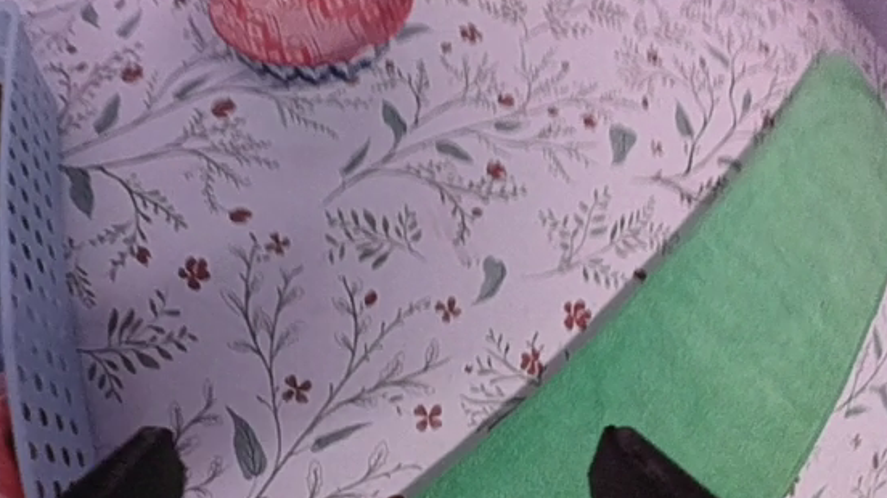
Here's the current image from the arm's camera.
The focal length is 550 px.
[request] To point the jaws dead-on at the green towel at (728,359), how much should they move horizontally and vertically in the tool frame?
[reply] 7.5 inches right and 4.3 inches down
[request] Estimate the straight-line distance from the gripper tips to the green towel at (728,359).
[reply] About 10.0 inches
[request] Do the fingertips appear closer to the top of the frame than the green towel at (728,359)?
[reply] No
